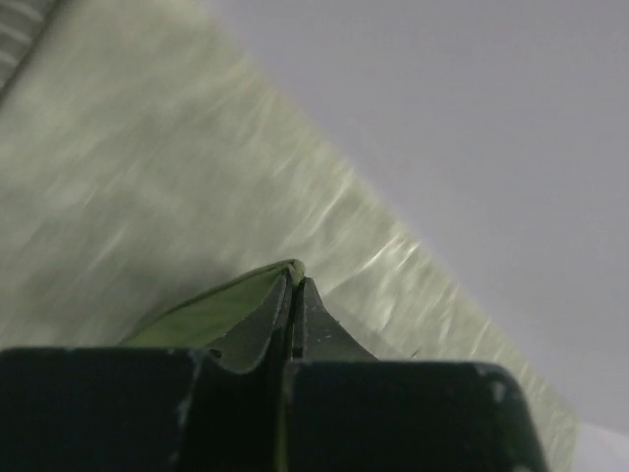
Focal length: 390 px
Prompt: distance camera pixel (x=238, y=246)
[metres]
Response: 0.228 m.

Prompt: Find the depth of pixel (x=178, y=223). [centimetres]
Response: 20.4 cm.

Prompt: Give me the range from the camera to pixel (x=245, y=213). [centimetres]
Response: 23.1 cm.

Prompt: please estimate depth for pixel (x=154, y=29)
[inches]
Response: 7.6 in.

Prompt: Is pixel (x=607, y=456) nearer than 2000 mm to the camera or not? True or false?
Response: True.

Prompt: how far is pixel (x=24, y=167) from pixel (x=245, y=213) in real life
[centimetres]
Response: 10.9 cm.

